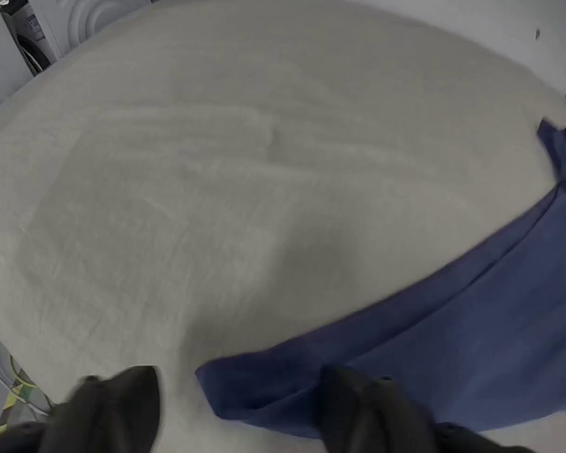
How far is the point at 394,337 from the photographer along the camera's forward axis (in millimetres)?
142

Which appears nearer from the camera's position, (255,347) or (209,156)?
(255,347)

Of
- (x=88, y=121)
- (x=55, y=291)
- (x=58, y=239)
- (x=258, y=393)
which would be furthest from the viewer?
(x=88, y=121)

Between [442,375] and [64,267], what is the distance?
10.93 inches

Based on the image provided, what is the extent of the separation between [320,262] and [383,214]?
6.2cm

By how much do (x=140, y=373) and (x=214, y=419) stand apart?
5.9cm

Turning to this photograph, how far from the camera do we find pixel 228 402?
0.113 m

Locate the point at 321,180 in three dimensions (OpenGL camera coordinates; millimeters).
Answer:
(29, 34, -197)

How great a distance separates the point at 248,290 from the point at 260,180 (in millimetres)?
84

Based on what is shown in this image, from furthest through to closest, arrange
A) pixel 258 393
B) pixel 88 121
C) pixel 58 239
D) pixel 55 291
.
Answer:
1. pixel 88 121
2. pixel 58 239
3. pixel 55 291
4. pixel 258 393

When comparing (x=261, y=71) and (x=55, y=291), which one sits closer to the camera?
(x=55, y=291)

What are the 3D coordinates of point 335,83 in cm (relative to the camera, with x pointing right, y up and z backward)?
(6.5, 16.5, -27.9)

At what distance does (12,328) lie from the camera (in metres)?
0.122

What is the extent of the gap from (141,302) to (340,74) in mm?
321

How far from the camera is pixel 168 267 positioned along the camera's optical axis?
15.7cm

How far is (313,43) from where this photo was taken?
0.352 meters

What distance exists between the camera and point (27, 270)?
0.489 feet

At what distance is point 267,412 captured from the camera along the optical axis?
112mm

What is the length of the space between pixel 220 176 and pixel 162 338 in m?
0.125

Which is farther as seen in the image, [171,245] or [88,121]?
[88,121]

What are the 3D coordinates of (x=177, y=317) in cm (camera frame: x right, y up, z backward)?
(-6.2, -5.4, -14.1)

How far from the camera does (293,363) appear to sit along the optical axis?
5.16 inches

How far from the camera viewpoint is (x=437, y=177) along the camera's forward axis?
0.207m
